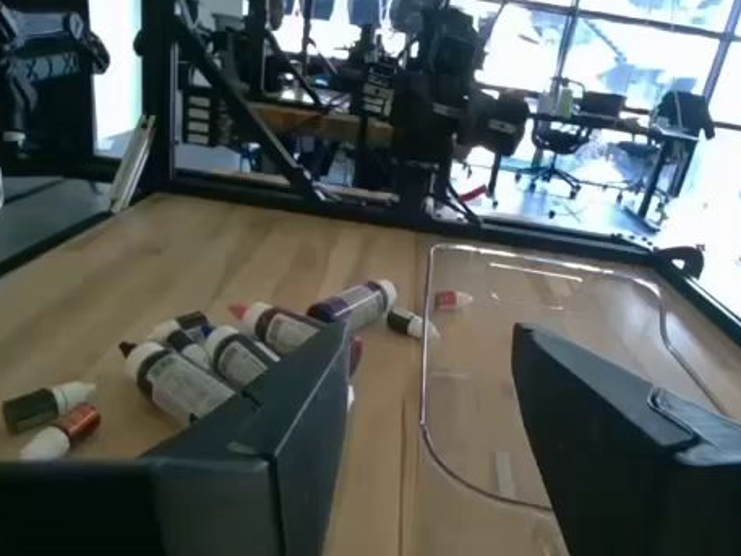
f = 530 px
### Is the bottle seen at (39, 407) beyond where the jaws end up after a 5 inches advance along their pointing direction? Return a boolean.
True

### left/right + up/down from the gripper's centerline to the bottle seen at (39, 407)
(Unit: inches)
left: 8.6 / down: 5.2

